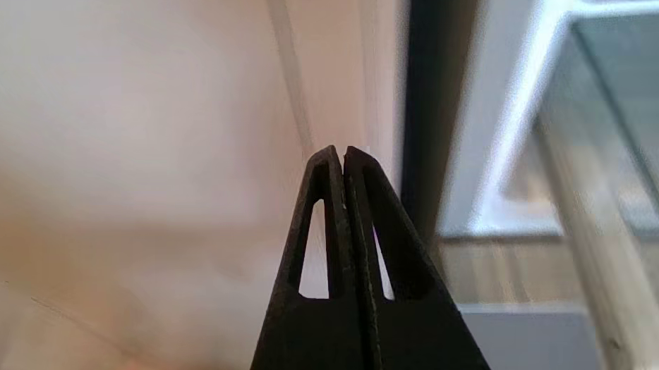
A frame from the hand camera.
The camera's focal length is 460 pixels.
**Question:** What's the distance to pixel (559, 261) from the camera position?
**Answer:** 37.7 centimetres.

**Question:** need distance pixel (614, 254) to pixel (358, 20)
**Answer:** 19.9 centimetres.

**Question:** From where this photo was taken, how far away is pixel (371, 58)?
**Answer:** 28.3 centimetres.

**Question:** From the camera, how far is pixel (301, 131)?
**Answer:** 33.8 centimetres.

**Question:** what is distance of pixel (518, 271) to the camera
**Answer:** 37.8 centimetres.

**Question:** Where along the depth axis is pixel (358, 20), counting from the camera?
**Answer:** 26.1 centimetres.

**Question:** Taking depth into account, what's the distance between pixel (301, 131) and pixel (559, 261)?
**Answer:** 23.3 centimetres.

**Question:** What is the depth value of pixel (149, 233)?
**Answer:** 46.7 centimetres.

